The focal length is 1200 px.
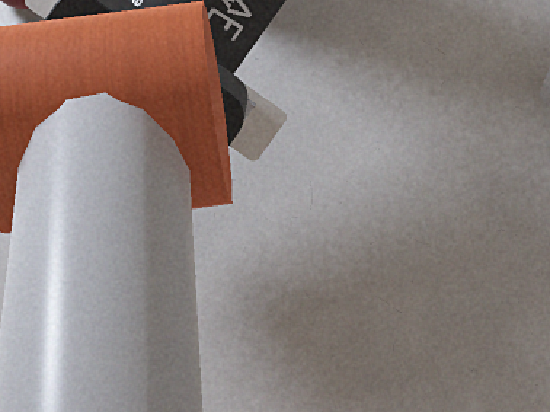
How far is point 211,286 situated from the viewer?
2.621ft

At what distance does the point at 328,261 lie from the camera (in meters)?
0.799

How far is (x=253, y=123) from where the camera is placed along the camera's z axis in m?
0.627

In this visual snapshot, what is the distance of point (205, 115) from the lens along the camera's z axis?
1.338 feet

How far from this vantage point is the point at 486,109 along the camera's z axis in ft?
2.696

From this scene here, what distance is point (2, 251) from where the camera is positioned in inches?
32.03

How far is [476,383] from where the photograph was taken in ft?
2.529

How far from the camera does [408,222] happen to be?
803mm
